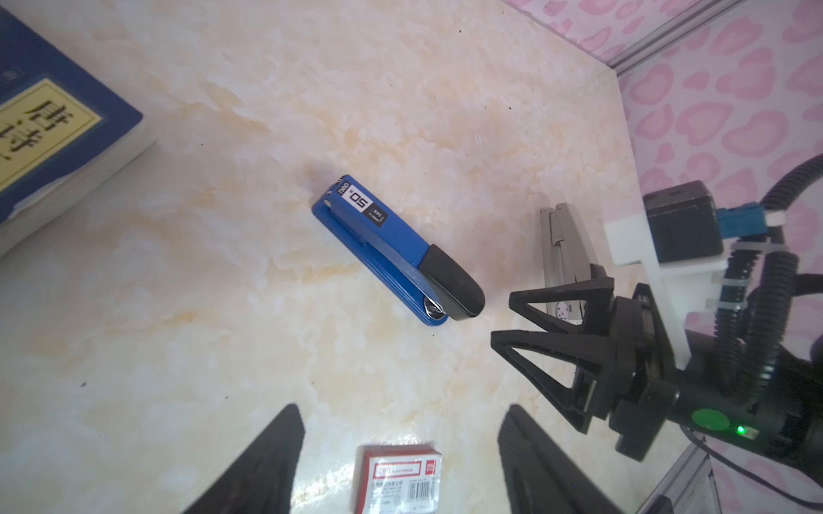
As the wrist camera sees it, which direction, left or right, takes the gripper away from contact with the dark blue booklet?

Right.

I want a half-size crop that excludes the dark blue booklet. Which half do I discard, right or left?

Left.

